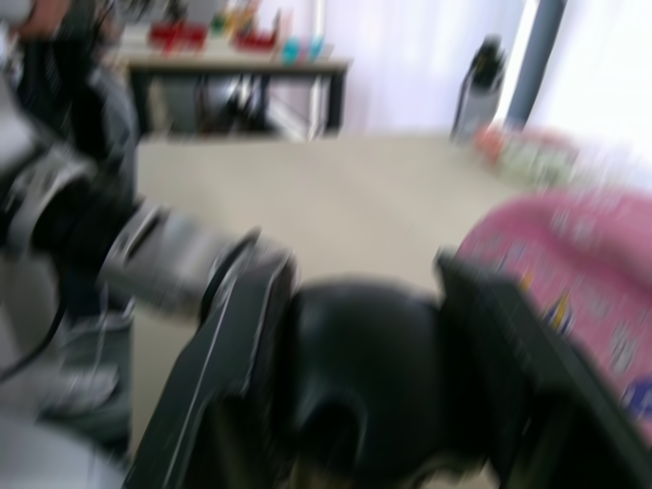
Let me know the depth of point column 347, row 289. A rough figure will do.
8 cm.

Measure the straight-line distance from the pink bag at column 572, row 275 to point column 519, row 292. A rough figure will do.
21 cm.

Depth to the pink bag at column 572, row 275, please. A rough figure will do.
24 cm.

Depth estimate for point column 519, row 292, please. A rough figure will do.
7 cm.

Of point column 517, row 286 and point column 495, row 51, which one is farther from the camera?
Point column 495, row 51.

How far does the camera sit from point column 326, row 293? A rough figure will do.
8 cm.

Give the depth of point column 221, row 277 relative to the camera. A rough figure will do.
24 cm.

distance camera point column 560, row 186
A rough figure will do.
62 cm.

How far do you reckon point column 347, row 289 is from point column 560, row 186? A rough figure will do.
65 cm.

